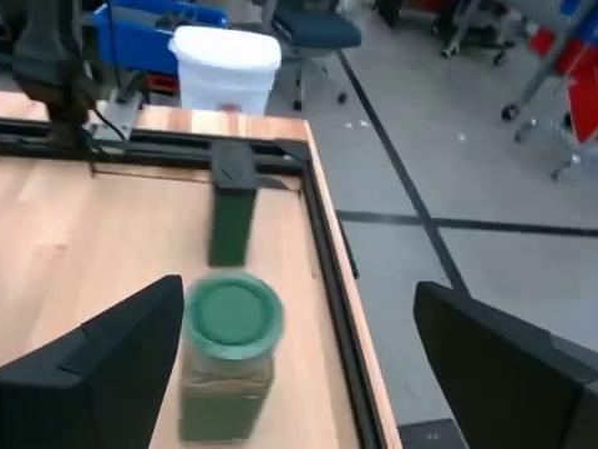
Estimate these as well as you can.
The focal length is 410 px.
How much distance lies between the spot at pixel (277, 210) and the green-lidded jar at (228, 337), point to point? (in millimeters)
442
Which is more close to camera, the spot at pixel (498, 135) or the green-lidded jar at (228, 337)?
green-lidded jar at (228, 337)
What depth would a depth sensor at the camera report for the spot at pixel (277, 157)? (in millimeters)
672
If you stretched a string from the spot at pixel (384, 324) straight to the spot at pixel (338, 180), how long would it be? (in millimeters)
839
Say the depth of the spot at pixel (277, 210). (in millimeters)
595
